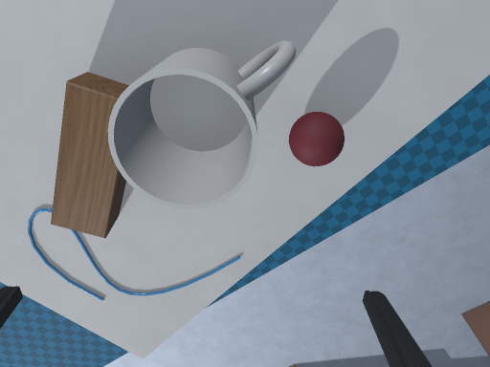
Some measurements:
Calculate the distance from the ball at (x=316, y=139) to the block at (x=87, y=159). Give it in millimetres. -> ~158 millimetres.
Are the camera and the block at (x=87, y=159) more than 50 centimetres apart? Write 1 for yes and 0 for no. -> 0
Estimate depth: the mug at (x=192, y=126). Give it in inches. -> ~10.5 inches.
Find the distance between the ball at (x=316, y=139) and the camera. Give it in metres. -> ~0.236 metres.
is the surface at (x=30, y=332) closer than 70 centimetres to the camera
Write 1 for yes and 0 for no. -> 1
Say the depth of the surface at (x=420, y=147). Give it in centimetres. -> ~28.2 centimetres.
